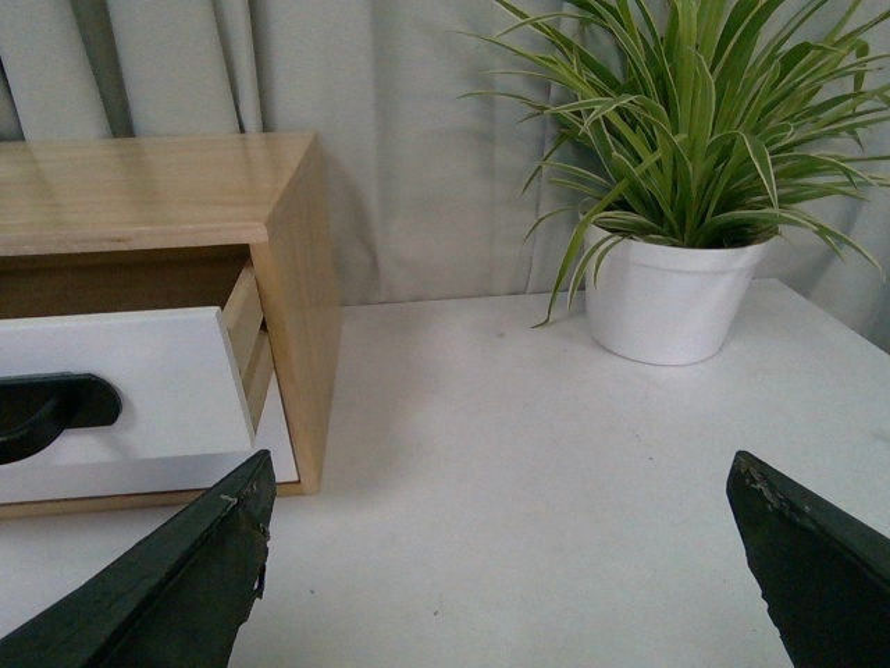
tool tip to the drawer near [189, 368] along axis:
0.131 m.
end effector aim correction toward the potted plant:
0.216 m to the right; 0.004 m up.
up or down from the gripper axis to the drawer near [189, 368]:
Down.
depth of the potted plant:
0.437 m.
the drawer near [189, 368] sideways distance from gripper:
0.122 m to the left.
